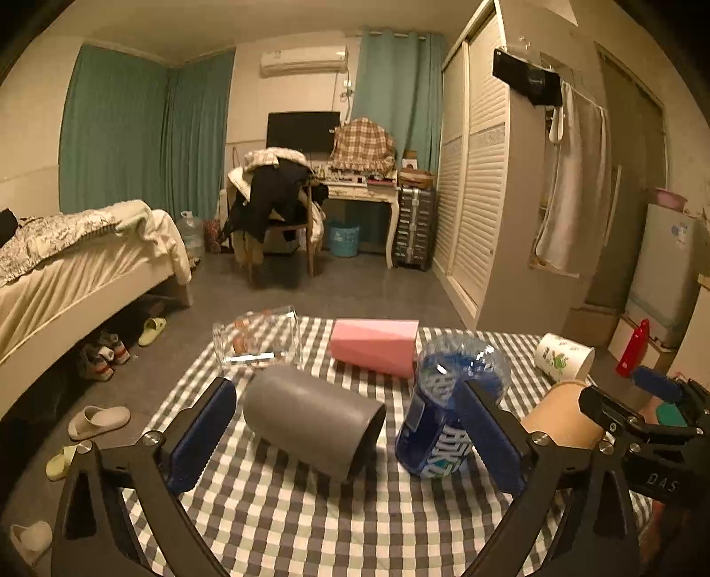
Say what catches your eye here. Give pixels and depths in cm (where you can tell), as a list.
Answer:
- pink cup (375, 346): 29.8 cm
- checked cloth (310, 510): 16.0 cm
- grey cup (310, 426): 17.4 cm
- clear glass container (257, 344)
- blue plastic bottle (448, 399)

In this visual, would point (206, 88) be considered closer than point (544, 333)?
No

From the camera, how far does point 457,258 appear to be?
6.096 feet

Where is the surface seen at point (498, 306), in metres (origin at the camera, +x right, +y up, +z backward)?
(0.779, -0.012, -1.227)

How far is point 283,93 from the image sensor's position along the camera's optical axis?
7.112ft

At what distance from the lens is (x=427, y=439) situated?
172 millimetres

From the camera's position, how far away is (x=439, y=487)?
7.09 inches

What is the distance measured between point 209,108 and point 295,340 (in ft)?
11.240

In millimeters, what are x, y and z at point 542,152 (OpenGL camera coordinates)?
(921, 707, -875)

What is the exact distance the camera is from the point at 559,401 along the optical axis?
0.171 metres

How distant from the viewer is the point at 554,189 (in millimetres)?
932

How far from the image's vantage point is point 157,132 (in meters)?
2.252

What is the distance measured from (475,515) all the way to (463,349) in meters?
0.140

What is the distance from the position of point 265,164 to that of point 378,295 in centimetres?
111.9

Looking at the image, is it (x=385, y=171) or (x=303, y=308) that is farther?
(x=385, y=171)

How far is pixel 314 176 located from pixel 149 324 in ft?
4.548

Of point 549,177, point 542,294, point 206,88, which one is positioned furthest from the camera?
point 206,88

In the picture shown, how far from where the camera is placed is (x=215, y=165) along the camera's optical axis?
260.3 cm
